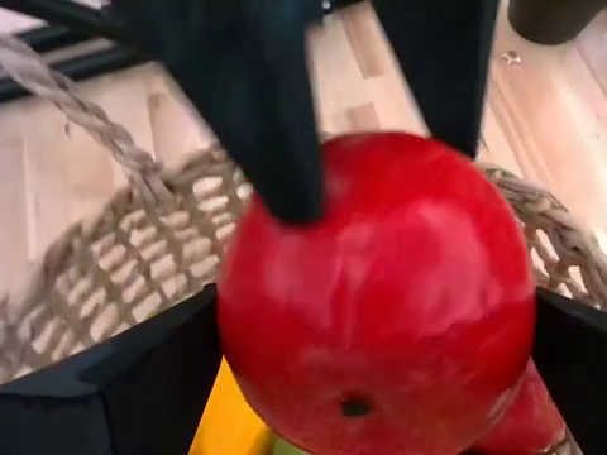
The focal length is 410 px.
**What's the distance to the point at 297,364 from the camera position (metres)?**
Close to 0.082 m.

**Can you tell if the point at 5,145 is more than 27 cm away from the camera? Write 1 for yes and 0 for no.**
1

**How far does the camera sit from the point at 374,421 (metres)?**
It's about 0.086 m away.

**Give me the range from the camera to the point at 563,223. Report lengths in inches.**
Roughly 6.6 in from the viewpoint.

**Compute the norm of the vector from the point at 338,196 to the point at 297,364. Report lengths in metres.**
approx 0.035 m

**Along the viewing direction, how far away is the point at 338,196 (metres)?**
Depth: 0.082 m.

